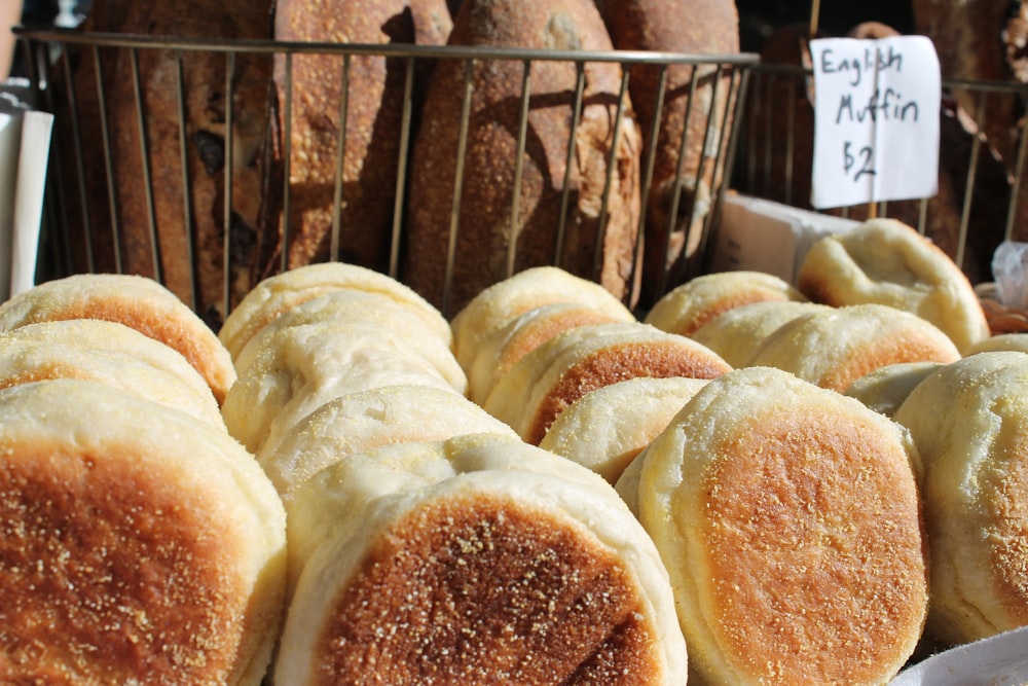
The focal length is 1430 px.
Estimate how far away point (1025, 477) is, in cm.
55.8
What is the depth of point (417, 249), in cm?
83.4
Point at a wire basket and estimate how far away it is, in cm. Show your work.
Location: (119, 235)
Endpoints: (52, 163), (736, 137)
Size in pixels = sqrt((736 - 52)**2 + (163 - 137)**2) = 684 px
True size ~ 39.6 cm
Distance from the camera = focal length * true size / size in pixels = 1430 * 39.6 / 684 = 82.8 cm
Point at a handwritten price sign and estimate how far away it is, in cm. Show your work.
Location: (874, 120)
Endpoints: (868, 201), (880, 38)
Size in pixels = sqrt((880 - 868)**2 + (201 - 38)**2) = 163 px
True size ~ 10.1 cm
Distance from the camera = focal length * true size / size in pixels = 1430 * 10.1 / 163 = 88.6 cm
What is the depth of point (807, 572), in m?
0.54
